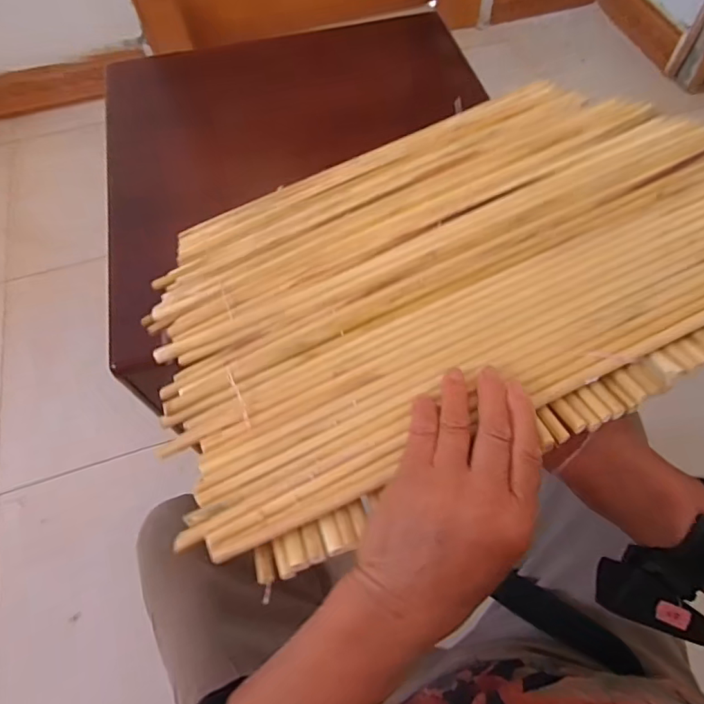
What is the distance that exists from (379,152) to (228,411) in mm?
350

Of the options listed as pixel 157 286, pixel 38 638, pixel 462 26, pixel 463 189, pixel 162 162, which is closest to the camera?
pixel 463 189

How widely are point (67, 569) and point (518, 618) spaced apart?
768mm

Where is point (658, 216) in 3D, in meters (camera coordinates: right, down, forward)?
(0.230, -0.102, 0.353)

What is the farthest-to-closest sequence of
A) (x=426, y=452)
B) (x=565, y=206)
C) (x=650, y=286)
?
(x=565, y=206)
(x=650, y=286)
(x=426, y=452)

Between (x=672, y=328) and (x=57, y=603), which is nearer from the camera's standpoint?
(x=672, y=328)

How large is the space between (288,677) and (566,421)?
0.193 m

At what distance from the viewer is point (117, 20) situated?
141.9 cm

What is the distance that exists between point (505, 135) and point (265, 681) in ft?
1.579

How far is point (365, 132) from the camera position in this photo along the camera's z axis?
0.681 m

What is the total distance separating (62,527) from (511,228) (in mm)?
909

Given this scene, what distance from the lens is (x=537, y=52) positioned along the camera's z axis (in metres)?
1.381

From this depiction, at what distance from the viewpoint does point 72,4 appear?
1.373 metres

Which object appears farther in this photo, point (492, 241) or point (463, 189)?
point (463, 189)

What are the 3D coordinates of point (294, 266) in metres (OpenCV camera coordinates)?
(-0.047, -0.079, 0.457)

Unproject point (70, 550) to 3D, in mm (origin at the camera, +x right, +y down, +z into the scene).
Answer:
(-461, 326, 924)

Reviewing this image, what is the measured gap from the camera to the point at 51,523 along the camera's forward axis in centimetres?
94.2

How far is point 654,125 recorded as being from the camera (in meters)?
0.421

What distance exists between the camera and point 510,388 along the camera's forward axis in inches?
11.33

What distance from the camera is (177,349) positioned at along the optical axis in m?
0.427

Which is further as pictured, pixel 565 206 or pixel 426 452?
pixel 565 206

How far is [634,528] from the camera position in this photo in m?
0.312

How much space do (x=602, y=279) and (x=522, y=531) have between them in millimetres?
180
